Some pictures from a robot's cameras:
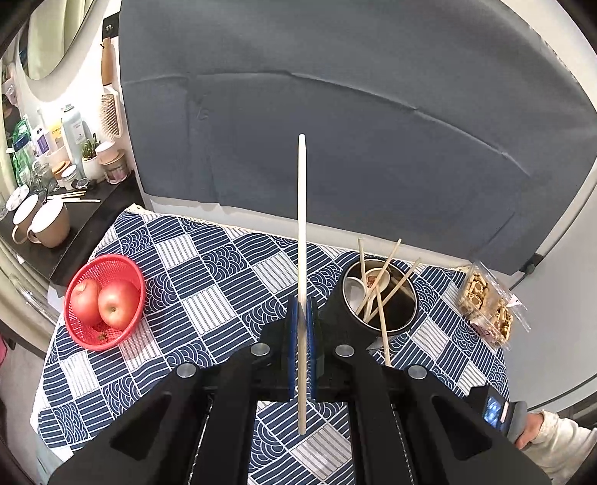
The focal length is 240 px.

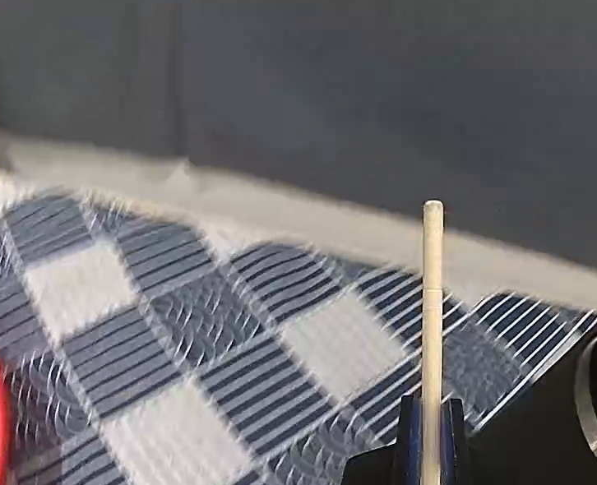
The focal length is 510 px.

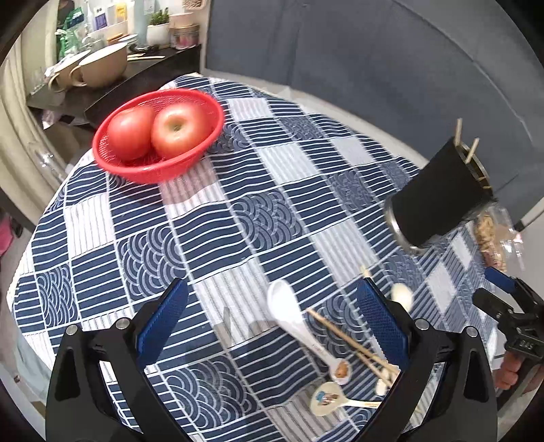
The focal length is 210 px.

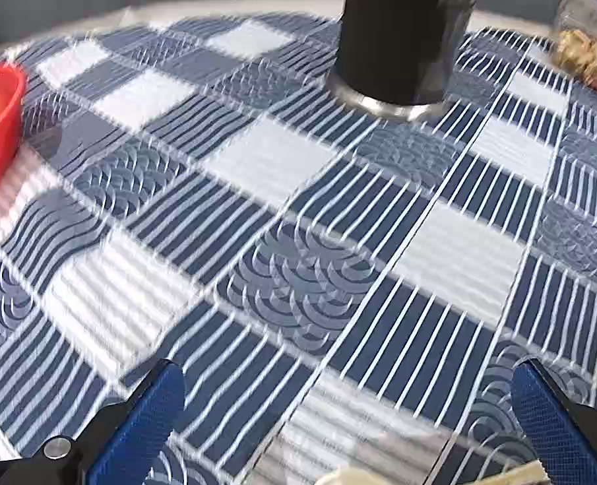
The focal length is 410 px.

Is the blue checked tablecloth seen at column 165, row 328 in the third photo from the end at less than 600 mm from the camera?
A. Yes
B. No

A. Yes

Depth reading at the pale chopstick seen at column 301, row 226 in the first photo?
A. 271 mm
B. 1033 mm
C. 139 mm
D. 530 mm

C. 139 mm

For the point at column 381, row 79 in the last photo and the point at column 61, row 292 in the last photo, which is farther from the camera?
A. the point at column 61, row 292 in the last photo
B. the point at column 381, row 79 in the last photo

B. the point at column 381, row 79 in the last photo

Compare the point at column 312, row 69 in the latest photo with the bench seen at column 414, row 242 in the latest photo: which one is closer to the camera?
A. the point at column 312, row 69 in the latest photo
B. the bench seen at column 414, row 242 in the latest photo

B. the bench seen at column 414, row 242 in the latest photo

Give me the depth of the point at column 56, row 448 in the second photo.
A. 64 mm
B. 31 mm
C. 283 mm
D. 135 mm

C. 283 mm

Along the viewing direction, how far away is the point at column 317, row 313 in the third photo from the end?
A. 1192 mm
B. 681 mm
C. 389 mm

C. 389 mm

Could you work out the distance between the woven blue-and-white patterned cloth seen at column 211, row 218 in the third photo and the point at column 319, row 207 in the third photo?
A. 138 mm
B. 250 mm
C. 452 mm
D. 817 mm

A. 138 mm

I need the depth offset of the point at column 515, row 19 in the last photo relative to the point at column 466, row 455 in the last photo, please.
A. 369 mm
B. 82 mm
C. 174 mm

A. 369 mm

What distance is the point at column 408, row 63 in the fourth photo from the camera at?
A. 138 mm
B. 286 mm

B. 286 mm

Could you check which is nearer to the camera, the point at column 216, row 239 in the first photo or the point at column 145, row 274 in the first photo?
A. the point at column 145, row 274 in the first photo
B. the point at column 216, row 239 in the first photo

A. the point at column 145, row 274 in the first photo

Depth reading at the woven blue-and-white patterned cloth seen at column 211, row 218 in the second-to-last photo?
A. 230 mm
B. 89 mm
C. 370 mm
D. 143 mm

A. 230 mm

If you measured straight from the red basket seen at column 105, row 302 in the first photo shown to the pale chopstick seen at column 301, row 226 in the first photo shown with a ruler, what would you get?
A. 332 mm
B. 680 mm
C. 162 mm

A. 332 mm

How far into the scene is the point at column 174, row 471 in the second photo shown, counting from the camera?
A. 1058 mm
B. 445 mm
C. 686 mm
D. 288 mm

D. 288 mm

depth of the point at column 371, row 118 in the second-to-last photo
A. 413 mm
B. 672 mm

A. 413 mm

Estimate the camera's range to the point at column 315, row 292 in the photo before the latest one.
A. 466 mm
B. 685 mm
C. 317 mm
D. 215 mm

D. 215 mm

